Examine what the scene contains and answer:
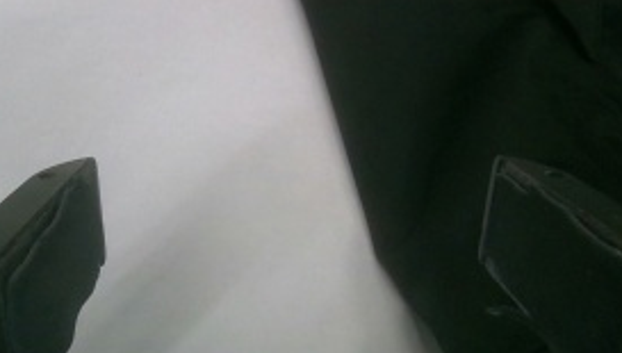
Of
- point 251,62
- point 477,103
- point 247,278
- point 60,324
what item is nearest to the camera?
point 60,324

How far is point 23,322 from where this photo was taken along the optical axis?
64mm

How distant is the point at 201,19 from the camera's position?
18.9cm

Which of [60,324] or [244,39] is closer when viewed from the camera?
[60,324]

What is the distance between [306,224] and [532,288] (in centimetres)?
8.7

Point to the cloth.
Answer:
(465, 62)

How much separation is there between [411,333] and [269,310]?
4.6cm

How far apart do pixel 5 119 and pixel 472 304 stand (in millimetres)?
159

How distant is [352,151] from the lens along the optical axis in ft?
0.60

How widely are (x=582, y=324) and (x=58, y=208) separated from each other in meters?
0.08

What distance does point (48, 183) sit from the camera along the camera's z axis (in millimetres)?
81

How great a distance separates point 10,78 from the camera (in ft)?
0.49

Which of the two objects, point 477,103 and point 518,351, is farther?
point 477,103

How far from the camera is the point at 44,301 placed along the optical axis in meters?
0.07

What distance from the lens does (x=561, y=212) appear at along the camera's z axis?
81 millimetres

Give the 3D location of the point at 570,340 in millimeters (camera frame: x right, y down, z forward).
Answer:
(38, 24, 79)

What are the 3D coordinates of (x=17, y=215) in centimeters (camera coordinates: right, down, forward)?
(-4.5, 0.6, 7.0)

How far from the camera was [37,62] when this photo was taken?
15.5 centimetres
